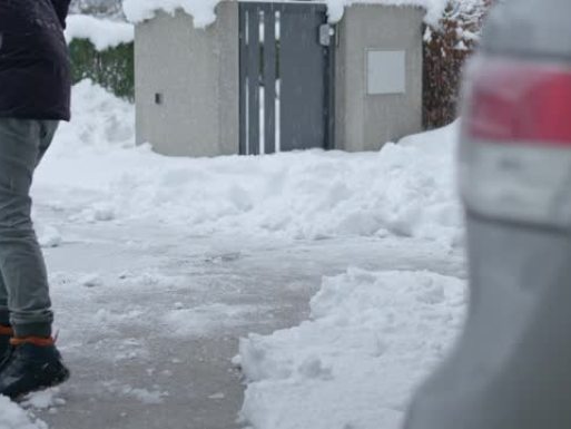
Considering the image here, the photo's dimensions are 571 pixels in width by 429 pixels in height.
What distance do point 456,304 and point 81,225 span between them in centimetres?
410

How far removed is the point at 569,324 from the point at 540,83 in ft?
1.20

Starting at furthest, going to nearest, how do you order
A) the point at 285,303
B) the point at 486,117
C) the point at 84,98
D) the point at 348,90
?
the point at 84,98 → the point at 348,90 → the point at 285,303 → the point at 486,117

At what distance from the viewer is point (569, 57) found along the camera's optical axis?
1.84 metres

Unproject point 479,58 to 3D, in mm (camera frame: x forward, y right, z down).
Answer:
(1994, 314, -252)

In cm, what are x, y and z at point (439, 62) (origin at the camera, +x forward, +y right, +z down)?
(1375, 172, -169)

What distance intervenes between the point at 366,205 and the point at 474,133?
267 inches

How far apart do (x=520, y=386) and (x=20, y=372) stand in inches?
108

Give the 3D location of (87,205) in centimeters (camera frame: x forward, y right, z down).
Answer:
(1009, -163, -7)

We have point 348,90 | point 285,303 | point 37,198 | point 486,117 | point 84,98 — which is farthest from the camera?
point 84,98

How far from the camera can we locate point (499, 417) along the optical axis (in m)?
1.90

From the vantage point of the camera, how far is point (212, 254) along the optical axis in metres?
7.66

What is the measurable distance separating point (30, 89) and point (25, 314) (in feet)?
2.59

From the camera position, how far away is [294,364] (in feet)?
14.9

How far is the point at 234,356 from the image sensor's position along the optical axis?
16.5ft

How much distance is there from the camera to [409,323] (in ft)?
17.1

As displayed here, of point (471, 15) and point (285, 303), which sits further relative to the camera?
point (471, 15)

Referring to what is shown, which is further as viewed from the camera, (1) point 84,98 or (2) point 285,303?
(1) point 84,98

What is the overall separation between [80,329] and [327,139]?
762 centimetres

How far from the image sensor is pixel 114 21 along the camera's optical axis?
18.3 meters

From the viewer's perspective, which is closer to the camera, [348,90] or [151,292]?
[151,292]

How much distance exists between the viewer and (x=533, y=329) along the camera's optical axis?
1849 millimetres

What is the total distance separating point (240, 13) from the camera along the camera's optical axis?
12.2 meters
